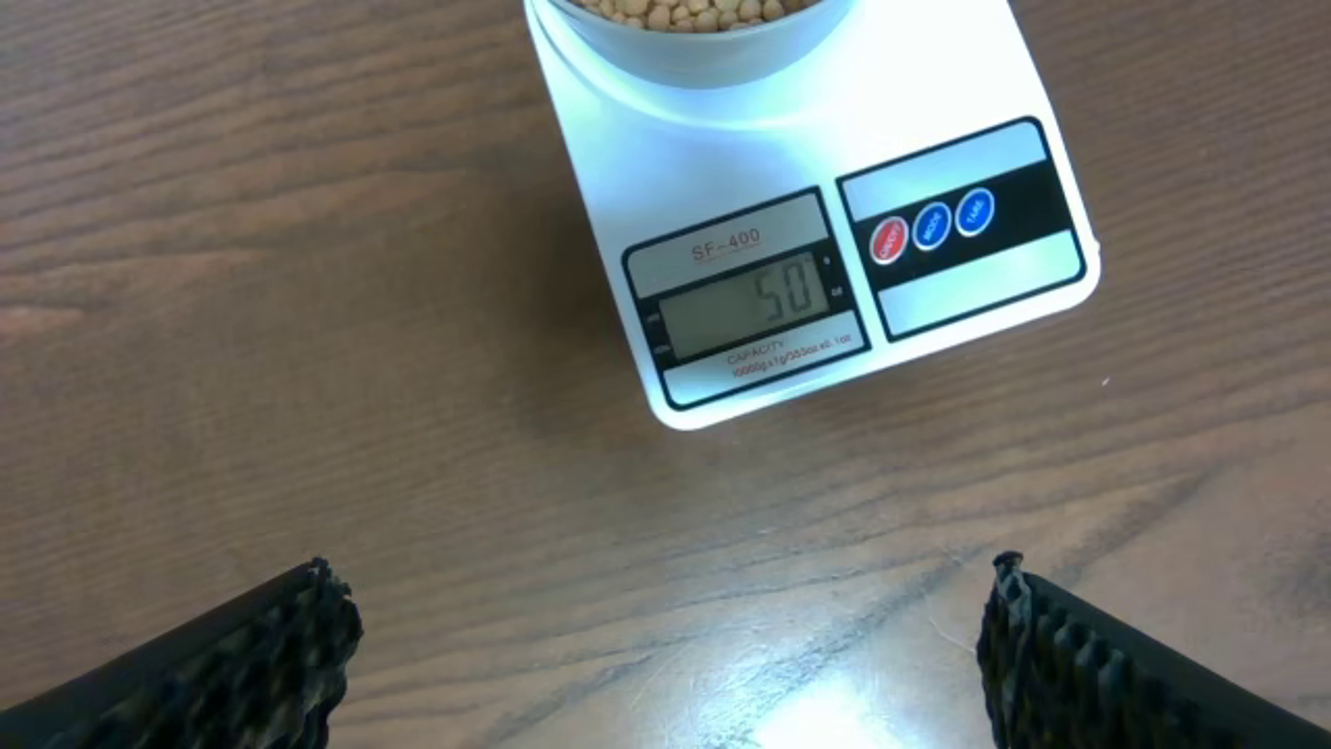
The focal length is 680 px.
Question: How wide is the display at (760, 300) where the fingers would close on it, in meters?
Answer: 0.020 m

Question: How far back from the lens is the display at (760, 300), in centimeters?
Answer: 21.7 cm

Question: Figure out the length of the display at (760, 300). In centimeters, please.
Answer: 5.1 cm

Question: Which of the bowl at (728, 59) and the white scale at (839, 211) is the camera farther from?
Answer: the white scale

